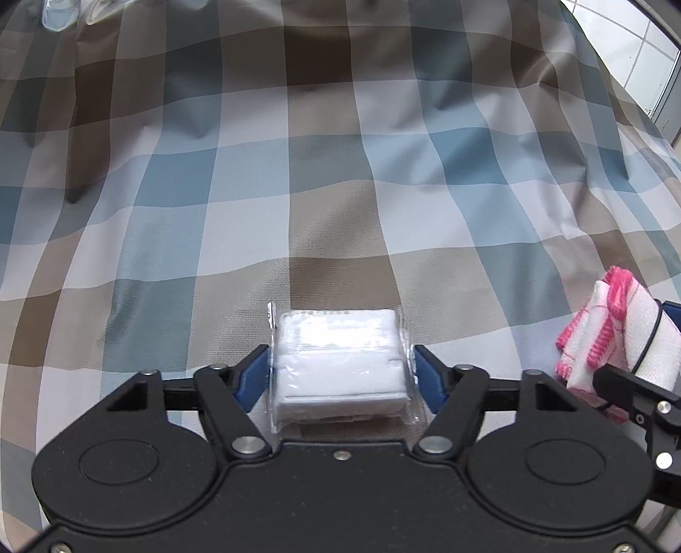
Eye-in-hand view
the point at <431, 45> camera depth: 9.9 inches
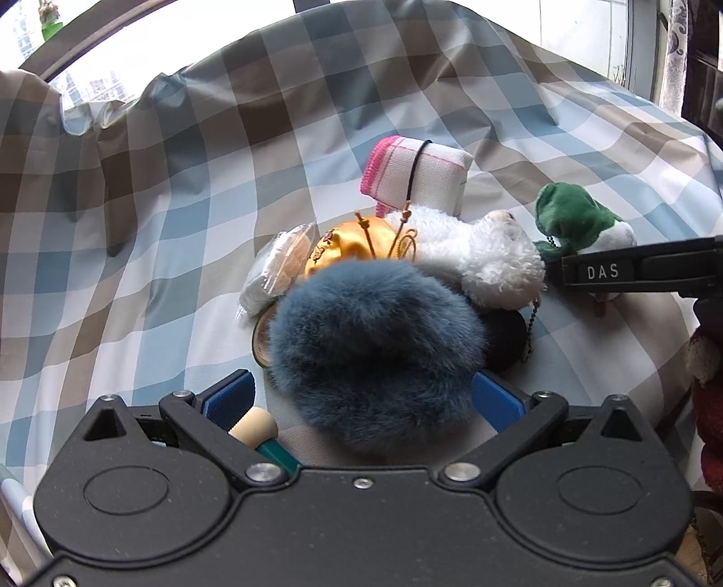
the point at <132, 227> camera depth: 15.3 inches
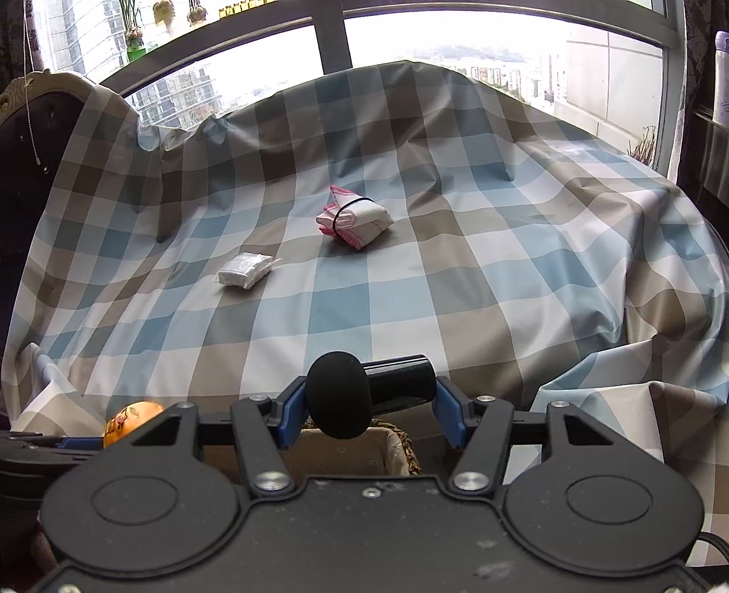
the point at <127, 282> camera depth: 19.4 inches
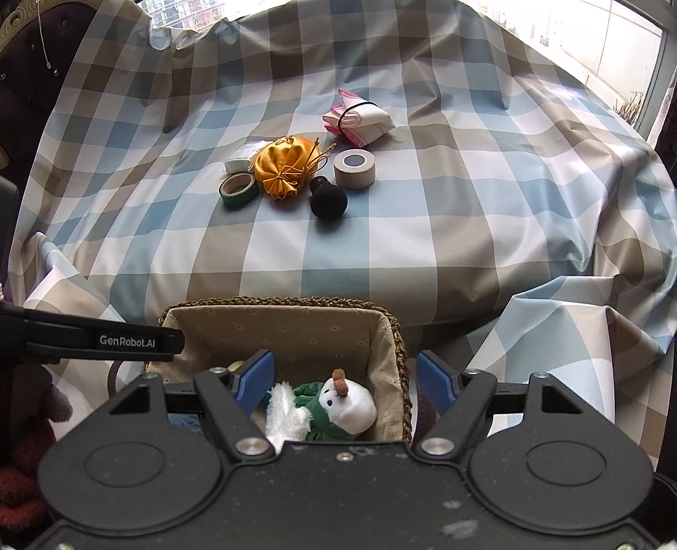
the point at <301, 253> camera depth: 12.3 inches
